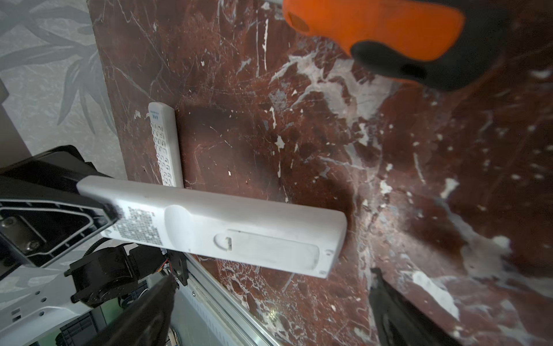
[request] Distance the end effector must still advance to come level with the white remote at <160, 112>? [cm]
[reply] 20.4
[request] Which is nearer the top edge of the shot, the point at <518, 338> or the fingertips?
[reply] the fingertips
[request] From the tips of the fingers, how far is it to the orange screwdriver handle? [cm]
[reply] 11.3
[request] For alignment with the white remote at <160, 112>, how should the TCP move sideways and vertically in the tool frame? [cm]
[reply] left 14.1, up 4.1
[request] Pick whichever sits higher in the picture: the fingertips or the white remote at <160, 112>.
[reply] the white remote at <160, 112>
